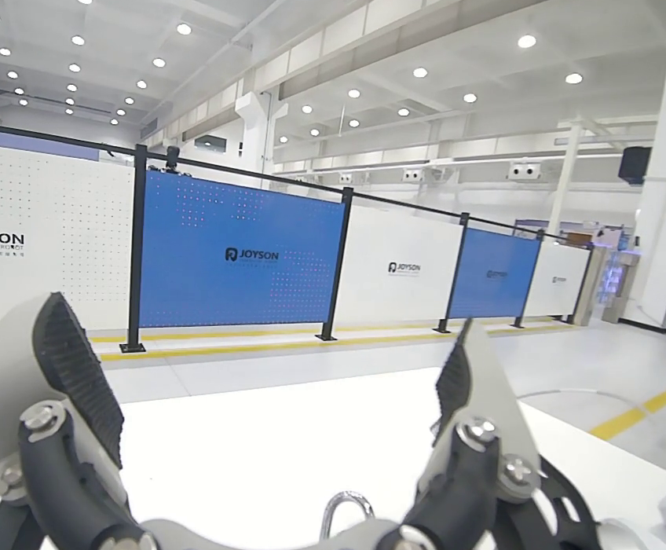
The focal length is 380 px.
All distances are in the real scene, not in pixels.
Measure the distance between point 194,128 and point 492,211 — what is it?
22.081ft

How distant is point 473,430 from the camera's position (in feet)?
0.34

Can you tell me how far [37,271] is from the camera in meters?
1.73

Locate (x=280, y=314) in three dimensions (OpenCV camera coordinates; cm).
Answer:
(-37.0, 28.0, 263.1)

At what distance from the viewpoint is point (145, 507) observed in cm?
32.4

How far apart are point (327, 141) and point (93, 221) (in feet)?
26.05

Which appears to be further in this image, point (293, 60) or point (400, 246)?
point (293, 60)

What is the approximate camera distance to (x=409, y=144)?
340.36 inches

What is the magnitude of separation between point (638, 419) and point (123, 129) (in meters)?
10.21

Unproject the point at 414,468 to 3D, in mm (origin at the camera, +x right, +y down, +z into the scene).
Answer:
(108, 254, 487)

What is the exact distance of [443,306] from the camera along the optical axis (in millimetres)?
3803

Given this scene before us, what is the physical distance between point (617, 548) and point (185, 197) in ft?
7.13

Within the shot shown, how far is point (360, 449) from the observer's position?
507mm

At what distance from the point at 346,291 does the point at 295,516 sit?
268.3cm

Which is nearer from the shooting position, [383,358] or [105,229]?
[105,229]

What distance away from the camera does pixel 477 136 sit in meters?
8.19

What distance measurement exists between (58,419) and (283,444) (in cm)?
43.9

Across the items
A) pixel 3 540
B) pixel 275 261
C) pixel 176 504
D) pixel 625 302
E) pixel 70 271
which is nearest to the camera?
pixel 3 540

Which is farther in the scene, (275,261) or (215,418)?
(275,261)

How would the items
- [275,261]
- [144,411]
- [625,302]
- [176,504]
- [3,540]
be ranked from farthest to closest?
[625,302] > [275,261] > [144,411] > [176,504] > [3,540]

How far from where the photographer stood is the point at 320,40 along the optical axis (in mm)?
6268

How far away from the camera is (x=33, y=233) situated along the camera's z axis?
169.0cm

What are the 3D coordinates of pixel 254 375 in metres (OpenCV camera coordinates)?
(-0.450, 0.583, 2.104)
